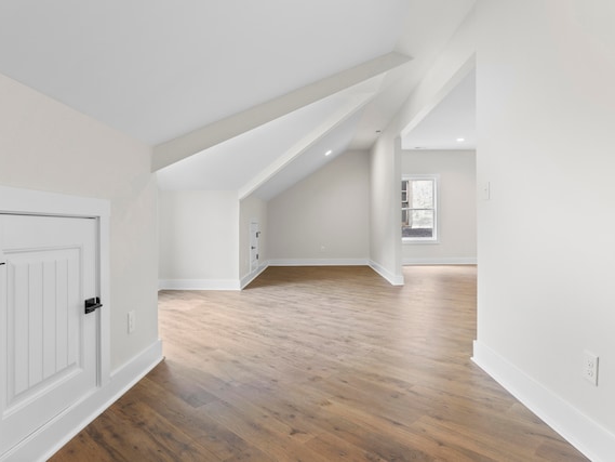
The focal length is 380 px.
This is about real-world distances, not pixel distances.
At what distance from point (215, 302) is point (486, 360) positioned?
3.06m

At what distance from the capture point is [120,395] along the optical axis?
6.82 feet

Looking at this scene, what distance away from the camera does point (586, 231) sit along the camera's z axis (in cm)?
147

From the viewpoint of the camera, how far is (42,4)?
114 cm

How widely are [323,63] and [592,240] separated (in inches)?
74.7

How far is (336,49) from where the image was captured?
2453mm

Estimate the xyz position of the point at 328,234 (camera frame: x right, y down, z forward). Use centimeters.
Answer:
(48, 7, 877)

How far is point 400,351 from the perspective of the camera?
2740mm

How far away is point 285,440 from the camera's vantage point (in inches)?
63.5

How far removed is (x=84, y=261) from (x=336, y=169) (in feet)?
23.8

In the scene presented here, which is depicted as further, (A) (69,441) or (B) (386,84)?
(B) (386,84)

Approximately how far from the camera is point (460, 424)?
1.71m

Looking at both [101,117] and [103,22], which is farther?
[101,117]

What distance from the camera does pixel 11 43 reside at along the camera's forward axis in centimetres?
121

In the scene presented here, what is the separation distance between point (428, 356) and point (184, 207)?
3.77 metres

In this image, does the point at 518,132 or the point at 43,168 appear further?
the point at 518,132

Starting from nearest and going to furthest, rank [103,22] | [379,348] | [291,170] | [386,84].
1. [103,22]
2. [379,348]
3. [386,84]
4. [291,170]

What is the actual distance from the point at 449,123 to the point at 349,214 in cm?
324

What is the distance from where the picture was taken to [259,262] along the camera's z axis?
7593mm

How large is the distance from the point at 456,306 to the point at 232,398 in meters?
2.99

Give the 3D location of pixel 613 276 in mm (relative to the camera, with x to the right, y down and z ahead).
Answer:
(1100, 163, 1336)

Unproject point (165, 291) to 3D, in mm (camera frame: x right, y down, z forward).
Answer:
(-1875, 804, 5171)

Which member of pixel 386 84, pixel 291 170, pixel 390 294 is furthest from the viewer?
pixel 291 170
